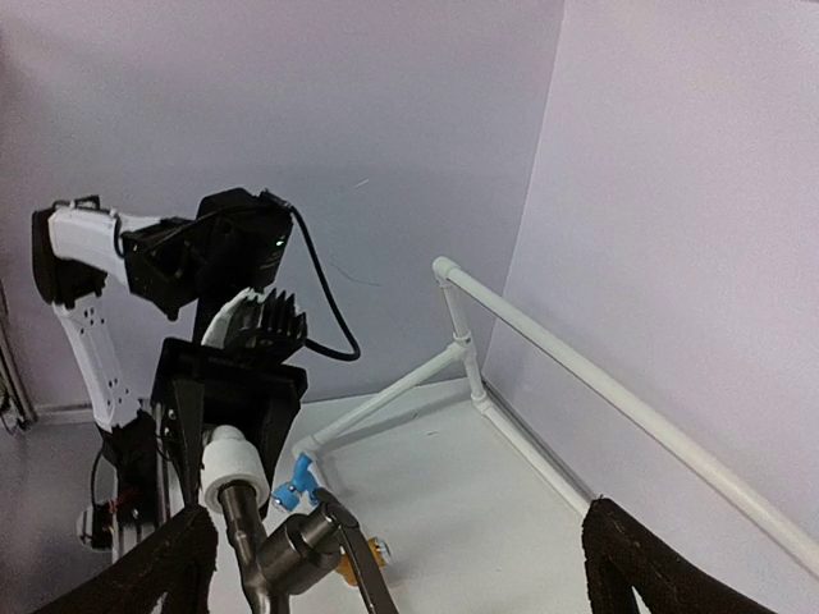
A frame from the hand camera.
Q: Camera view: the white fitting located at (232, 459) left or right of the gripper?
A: left
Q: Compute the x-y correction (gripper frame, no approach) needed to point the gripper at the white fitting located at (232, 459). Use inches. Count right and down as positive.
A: [-3.7, 3.3]
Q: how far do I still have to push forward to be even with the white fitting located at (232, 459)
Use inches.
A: 3.8
